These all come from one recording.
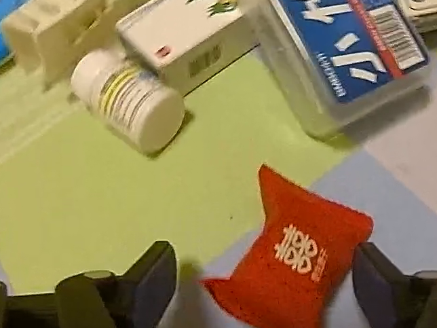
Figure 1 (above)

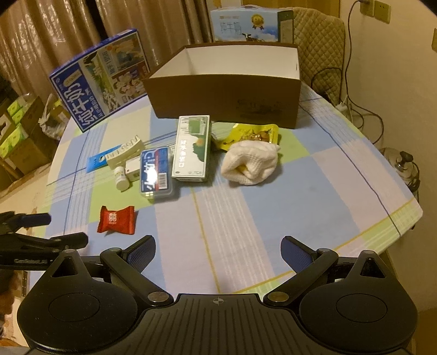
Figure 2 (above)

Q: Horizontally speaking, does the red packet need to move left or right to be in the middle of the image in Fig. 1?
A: left
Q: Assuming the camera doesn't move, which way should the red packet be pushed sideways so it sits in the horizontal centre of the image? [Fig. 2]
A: right
